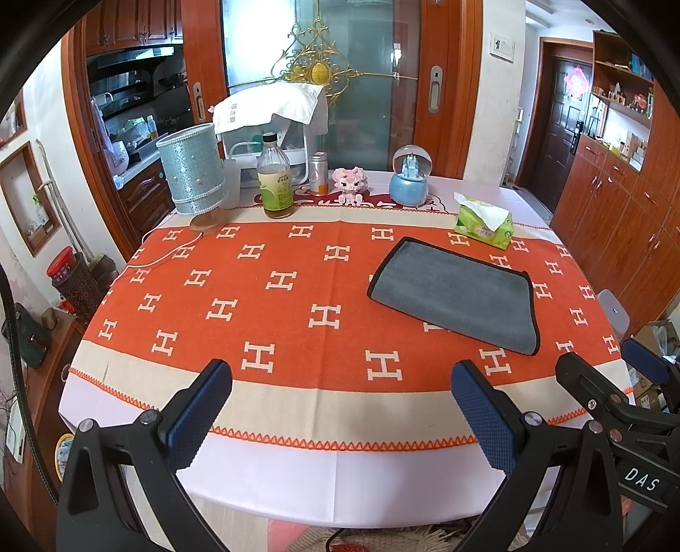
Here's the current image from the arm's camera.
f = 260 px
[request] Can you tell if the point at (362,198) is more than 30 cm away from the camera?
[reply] yes
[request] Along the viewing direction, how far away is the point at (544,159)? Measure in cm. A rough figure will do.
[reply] 214
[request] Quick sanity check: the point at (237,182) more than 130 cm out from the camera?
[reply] no
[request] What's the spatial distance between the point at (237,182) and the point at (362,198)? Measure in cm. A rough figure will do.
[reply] 33
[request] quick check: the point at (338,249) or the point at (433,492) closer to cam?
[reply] point at (433,492)
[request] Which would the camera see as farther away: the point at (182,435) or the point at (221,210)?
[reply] point at (221,210)
